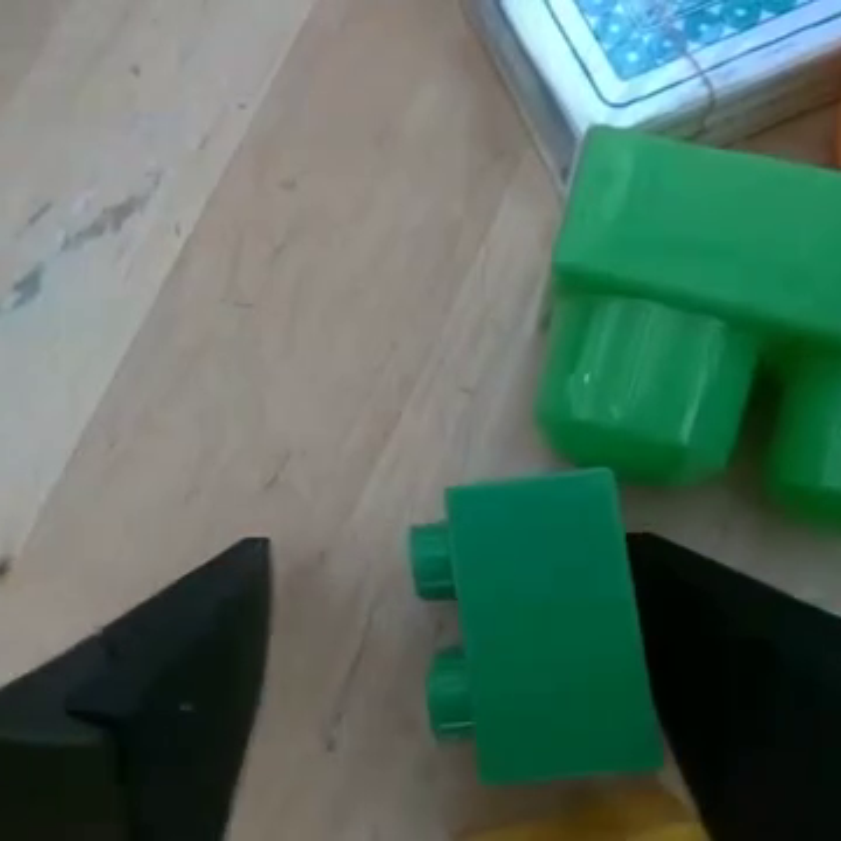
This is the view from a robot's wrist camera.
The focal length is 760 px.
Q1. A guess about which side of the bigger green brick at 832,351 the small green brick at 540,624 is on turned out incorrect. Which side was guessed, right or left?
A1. right

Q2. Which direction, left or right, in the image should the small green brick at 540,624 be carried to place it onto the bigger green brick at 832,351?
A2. right

